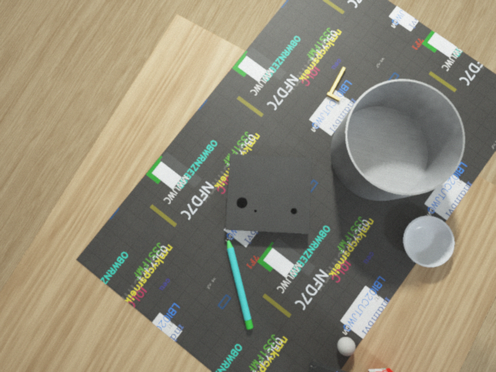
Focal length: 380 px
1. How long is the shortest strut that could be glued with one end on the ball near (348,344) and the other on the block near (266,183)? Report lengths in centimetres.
16.8
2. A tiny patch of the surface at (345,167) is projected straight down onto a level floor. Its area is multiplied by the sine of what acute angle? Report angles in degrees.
1
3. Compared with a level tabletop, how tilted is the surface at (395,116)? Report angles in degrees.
0
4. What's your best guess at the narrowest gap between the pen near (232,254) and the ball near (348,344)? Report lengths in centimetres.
13.3
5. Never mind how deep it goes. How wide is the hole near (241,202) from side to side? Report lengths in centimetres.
1.8
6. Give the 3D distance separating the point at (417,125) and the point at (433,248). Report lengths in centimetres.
20.4
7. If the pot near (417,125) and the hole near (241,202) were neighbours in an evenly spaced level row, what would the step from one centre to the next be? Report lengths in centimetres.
24.6
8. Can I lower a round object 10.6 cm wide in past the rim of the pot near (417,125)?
Yes.
